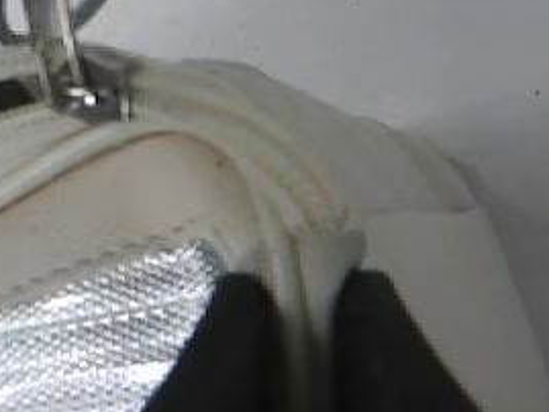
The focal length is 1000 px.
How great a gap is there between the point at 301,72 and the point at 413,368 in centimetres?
16.3

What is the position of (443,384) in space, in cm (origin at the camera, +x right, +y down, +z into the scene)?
(1.6, 1.6, 9.3)

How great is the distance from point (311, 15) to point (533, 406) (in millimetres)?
107

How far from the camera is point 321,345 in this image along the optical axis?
107 mm

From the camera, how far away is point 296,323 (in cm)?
10.8

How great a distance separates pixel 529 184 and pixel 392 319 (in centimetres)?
13.6

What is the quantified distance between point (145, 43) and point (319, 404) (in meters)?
0.179

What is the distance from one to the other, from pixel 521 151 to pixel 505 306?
0.119 ft

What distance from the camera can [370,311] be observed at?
4.20 inches

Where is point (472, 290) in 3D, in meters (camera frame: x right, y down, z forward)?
(0.043, 0.019, 0.219)

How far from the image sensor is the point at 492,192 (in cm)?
23.4

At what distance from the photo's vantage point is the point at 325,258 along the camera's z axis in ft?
0.375

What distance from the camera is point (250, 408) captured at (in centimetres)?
9.1

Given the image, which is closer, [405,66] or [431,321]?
[431,321]

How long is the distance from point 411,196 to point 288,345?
0.121 m

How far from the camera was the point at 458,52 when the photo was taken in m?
0.236

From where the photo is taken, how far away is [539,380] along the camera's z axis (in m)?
0.227

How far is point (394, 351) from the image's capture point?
9.8 centimetres

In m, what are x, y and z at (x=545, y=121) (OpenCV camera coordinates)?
(0.063, -0.020, 0.229)
